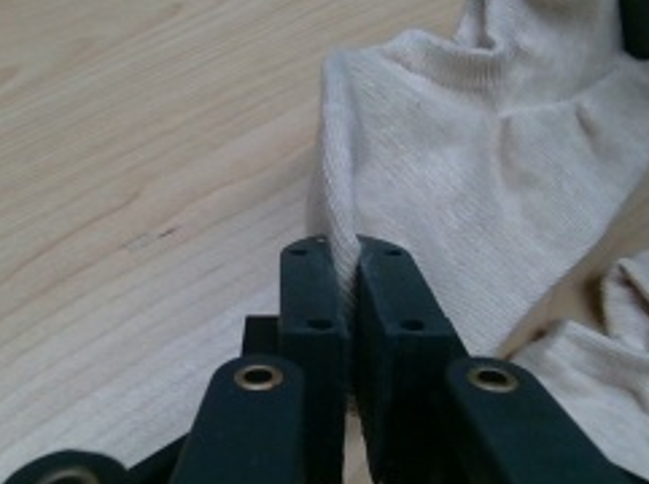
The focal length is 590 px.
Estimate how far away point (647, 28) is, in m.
0.163
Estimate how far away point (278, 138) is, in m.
0.226
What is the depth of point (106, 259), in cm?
18.5
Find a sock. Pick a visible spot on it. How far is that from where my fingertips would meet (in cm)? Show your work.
Where the fingertips would meet: pixel (332, 291), depth ≈ 11.4 cm
Sock: pixel (499, 125), depth ≈ 16.3 cm
Ahead = object depth - fingertip depth = 16.3 - 11.4 = 4.9 cm
Right of the fingertips ≈ 5.1 cm
Down from the fingertips ≈ -4.3 cm
Distance = √(ahead² + right² + down²) = √(4.9² + 5.1² + (-4.3)²) = 8.3 cm
